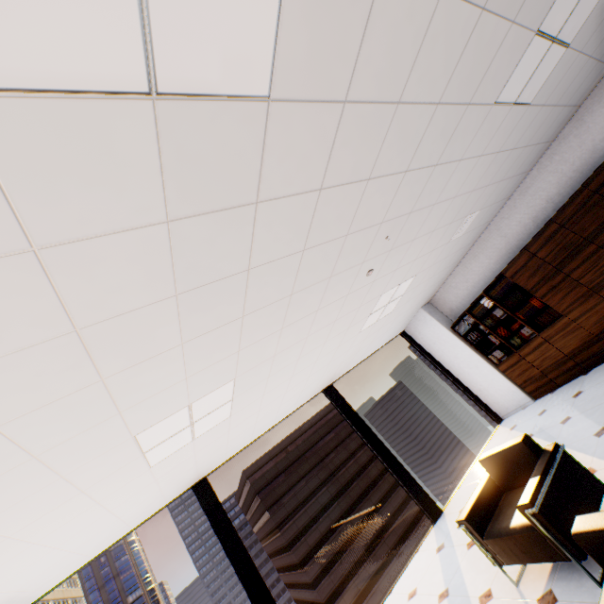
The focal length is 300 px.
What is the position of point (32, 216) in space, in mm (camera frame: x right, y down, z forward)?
(-941, -298, 1055)

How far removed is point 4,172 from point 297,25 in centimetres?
117

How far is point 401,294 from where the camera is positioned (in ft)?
17.6

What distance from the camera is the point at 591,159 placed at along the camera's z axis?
4.75m

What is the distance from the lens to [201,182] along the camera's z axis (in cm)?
138

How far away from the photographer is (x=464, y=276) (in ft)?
22.7

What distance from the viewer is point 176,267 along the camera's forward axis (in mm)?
1624

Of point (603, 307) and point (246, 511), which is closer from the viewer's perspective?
point (603, 307)

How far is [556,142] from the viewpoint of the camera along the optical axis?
16.3ft

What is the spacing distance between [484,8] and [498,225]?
5.08 meters

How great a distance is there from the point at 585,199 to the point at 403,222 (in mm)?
3684

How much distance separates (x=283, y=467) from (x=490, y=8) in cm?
6443

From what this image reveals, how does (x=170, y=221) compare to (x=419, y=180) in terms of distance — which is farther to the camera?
(x=419, y=180)

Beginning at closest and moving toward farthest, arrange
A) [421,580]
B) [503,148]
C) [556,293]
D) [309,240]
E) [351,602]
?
[309,240]
[503,148]
[421,580]
[556,293]
[351,602]

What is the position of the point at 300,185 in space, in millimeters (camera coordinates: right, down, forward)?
(-9, -702, 1819)

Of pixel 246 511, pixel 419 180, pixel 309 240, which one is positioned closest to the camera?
pixel 309 240

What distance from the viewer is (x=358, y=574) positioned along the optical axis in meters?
48.8

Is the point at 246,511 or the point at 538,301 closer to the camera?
the point at 538,301

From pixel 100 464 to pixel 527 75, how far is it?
5.10 m

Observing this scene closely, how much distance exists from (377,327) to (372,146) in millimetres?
4283

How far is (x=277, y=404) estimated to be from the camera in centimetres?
493

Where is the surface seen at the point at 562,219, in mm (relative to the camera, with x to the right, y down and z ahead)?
(4280, -1354, 4953)

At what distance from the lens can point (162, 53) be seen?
3.23 ft
